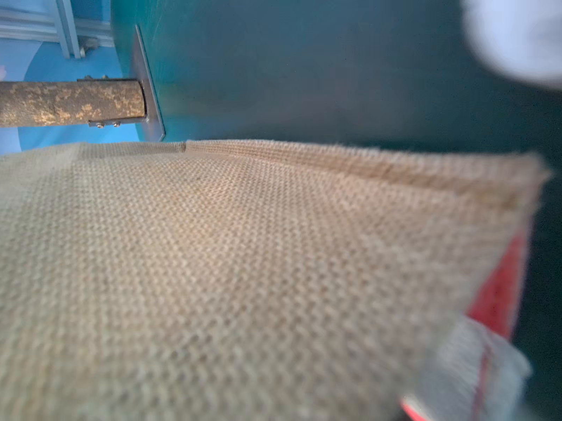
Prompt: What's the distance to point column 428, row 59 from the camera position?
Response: It's about 6.7 centimetres away.

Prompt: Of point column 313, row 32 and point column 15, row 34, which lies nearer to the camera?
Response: Point column 313, row 32, I think.

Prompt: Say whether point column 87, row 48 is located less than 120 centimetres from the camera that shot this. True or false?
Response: True

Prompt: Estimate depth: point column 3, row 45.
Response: The camera is 42.4 centimetres from point column 3, row 45.

